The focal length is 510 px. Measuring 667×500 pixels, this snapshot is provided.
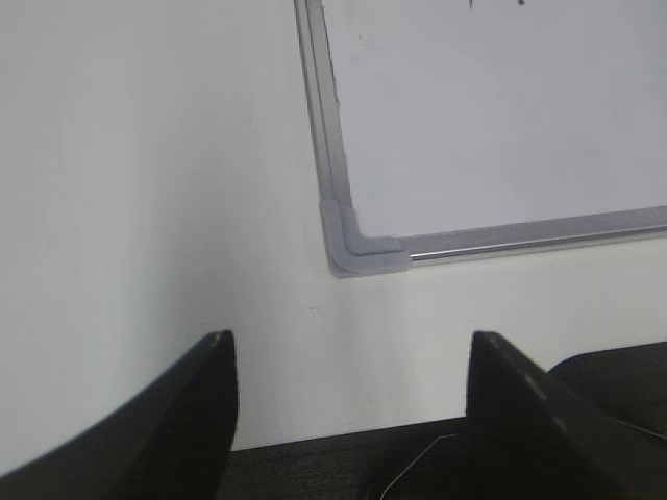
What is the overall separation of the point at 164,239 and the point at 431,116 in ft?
0.627

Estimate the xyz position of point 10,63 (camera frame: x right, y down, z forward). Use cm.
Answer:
(-22.4, -11.8, 35.9)

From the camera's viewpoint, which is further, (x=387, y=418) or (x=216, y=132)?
(x=216, y=132)

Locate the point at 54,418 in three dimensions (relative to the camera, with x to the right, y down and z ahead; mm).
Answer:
(-158, 105, 294)

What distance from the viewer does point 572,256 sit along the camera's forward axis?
318mm

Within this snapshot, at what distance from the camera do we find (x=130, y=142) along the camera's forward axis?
1.121ft

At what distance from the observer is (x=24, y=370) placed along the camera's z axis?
0.987ft

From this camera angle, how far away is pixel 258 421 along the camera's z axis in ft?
0.960

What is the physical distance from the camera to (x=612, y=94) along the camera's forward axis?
13.57 inches

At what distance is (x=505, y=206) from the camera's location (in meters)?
0.323

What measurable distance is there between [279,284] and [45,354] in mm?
142

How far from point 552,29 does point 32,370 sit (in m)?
0.399

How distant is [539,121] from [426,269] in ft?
0.412

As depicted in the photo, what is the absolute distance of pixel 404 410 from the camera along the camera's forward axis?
0.293 m

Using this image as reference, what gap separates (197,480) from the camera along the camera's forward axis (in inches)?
3.71

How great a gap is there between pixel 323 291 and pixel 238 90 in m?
0.151

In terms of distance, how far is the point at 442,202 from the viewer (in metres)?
0.324

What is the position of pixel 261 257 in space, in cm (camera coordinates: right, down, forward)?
(-4.5, 1.5, 31.9)

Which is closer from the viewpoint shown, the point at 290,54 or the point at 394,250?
the point at 394,250

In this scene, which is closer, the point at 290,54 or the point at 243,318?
the point at 243,318

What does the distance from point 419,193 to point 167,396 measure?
0.844 ft
